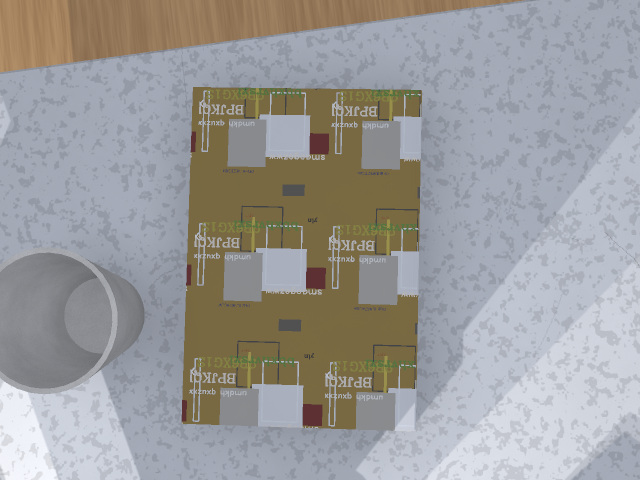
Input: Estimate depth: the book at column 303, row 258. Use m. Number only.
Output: 0.550
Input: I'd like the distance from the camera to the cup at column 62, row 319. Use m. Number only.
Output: 0.575
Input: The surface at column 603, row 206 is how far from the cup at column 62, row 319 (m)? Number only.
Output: 0.365
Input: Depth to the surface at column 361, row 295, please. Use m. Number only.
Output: 0.547
